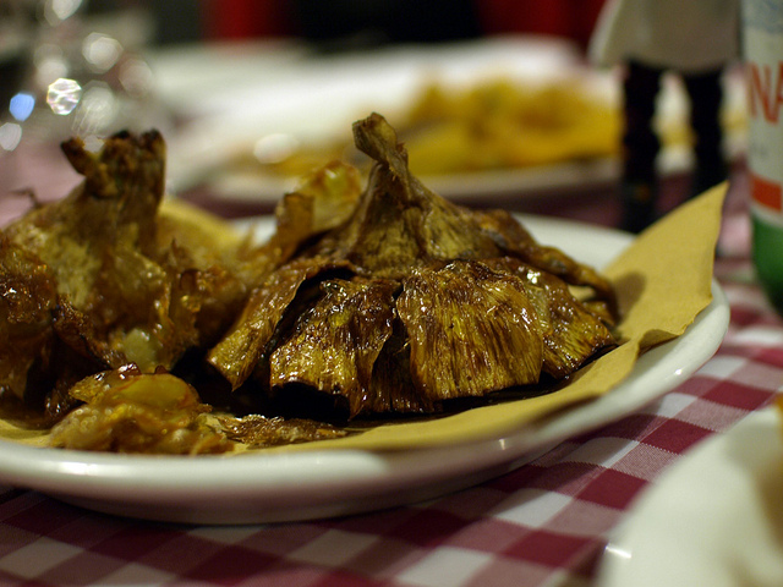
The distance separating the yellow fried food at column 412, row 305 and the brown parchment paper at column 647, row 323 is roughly 7 cm.
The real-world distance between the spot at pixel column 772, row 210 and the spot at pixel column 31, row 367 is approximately 24 cm.
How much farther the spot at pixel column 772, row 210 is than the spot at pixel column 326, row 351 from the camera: 8 cm.
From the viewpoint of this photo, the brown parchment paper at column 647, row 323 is 37 cm away.
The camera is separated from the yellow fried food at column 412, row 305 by 34 cm.
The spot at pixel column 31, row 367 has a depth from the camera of 36 cm.
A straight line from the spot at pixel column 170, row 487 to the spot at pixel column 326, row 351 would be 6 cm long.
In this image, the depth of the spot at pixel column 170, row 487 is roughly 30 cm.
